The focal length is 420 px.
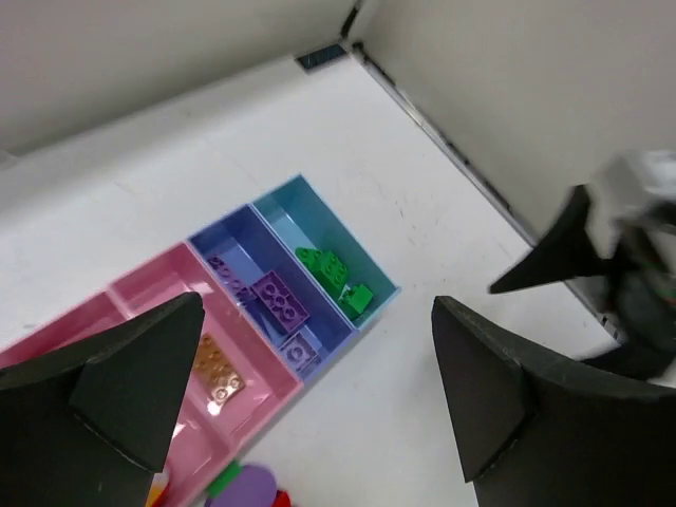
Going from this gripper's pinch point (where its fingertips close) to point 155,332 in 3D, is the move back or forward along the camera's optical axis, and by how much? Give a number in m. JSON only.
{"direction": "back", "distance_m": 0.037}

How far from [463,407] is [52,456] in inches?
3.74

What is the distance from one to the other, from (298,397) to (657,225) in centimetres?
33.5

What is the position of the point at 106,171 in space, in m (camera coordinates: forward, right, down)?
(0.442, -0.240, -0.092)

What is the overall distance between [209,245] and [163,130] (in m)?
0.167

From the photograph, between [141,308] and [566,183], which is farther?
[566,183]

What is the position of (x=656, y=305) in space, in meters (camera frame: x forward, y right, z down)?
(0.247, 0.197, 0.029)

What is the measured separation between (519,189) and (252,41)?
0.508 meters

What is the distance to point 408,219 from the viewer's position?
59.0 centimetres

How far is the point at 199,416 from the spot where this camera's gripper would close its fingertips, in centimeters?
25.0

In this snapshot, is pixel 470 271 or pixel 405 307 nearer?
pixel 405 307

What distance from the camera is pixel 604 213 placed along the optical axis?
666mm

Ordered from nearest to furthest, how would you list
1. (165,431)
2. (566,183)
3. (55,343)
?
(165,431) < (55,343) < (566,183)

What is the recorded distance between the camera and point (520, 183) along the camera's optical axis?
2.399ft

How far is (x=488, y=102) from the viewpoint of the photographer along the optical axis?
0.690m

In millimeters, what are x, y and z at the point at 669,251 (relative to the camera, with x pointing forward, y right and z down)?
(284, 235, -4)

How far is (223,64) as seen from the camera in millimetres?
547

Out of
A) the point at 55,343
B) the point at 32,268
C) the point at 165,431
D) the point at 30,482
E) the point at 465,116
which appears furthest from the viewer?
the point at 465,116

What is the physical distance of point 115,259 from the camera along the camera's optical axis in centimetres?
40.9

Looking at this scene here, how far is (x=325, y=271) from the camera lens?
0.457 metres

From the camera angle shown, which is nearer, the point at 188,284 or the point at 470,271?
the point at 188,284

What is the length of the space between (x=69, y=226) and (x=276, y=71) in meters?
0.360

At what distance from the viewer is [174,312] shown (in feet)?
0.417

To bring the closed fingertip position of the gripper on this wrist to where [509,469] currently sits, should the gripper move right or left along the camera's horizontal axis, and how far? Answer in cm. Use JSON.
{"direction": "right", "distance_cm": 4.2}

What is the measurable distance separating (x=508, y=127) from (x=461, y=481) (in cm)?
54.4

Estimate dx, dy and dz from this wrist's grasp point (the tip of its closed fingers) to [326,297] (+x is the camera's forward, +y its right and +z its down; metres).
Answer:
(0.256, 0.002, 0.022)

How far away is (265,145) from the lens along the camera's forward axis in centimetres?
54.1
